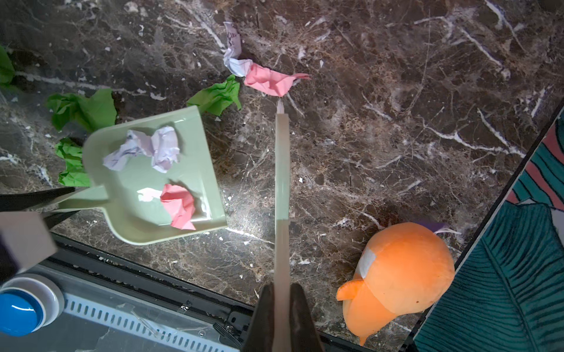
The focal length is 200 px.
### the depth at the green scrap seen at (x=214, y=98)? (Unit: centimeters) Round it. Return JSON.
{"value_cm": 27}

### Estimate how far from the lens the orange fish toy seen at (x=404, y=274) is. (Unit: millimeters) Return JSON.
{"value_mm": 246}

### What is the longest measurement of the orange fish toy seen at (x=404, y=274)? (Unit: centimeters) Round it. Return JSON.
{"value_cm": 17}

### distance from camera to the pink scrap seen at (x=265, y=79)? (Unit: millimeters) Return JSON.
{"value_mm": 272}

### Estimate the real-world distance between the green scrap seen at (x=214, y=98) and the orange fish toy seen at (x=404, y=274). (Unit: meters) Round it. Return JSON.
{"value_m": 0.32}

